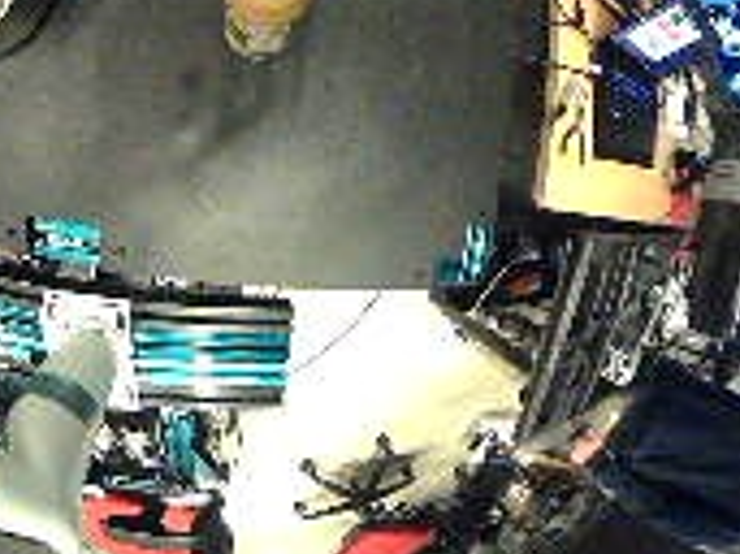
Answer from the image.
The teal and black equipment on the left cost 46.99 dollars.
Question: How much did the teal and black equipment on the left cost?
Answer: 46.99 dollars

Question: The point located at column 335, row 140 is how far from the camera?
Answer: 350 mm.

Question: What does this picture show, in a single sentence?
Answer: It shows a cluttered workspace with teal, black and red equipment around a bright pale area, beside a plain grey surface.

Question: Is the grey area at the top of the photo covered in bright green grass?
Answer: No, it is a plain grey surface with no grass on it.

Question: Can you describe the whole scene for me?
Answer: This is a blurry view of a cluttered workspace with a plain grey area at the top and a bright cream-white area below it. Teal and black mechanical-looking parts sit at the left, with red items along the bottom edge. On the right are a tan surface holding assorted items, dark equipment and some dark blue material.

